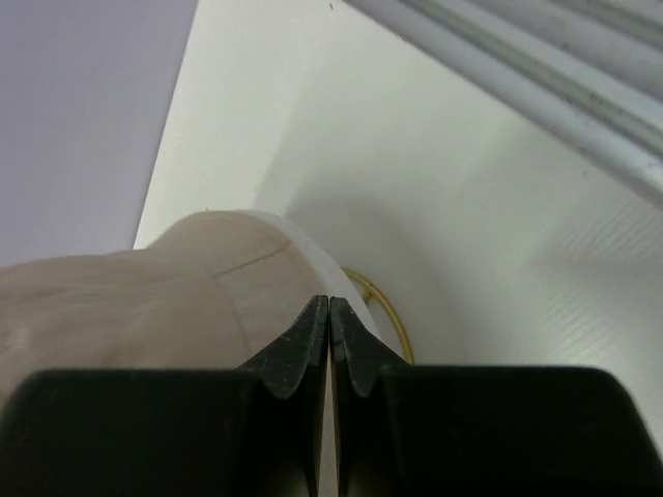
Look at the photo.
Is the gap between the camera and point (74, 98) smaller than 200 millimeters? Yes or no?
No
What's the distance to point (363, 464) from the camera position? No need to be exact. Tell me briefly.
Around 57 millimeters.
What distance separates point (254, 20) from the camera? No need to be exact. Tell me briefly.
391 millimeters, roughly.
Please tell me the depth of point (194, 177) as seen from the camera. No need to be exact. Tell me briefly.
493 millimeters or so.
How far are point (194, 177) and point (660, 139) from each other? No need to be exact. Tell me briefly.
Just about 445 millimeters.
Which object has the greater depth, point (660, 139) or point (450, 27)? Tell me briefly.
point (450, 27)
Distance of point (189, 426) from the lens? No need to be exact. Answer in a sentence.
The depth is 31 millimeters.
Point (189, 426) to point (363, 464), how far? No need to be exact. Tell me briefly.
About 35 millimeters.
